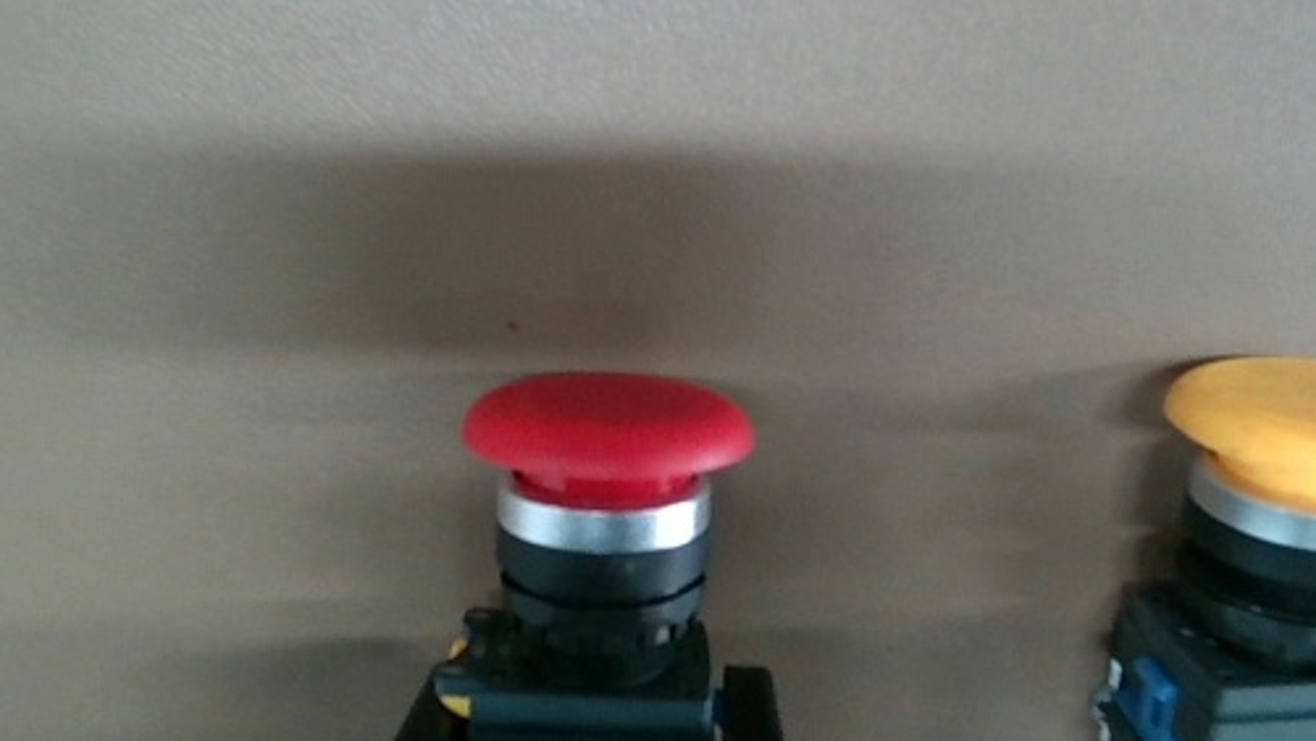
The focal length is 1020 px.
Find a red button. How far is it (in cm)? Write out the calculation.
Location: (589, 440)
Edge pixels: (463, 441), (752, 441)
Size in the image = 752 - 463 = 289 px
Real size ≈ 3.8 cm
Depth = focal length * real size / size in the image = 1020 * 3.8 / 289 = 13.4 cm
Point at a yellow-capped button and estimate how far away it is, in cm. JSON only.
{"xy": [1312, 434], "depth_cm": 13.4}
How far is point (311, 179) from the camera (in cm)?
14.1
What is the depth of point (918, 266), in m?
0.151
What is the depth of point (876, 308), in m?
0.152
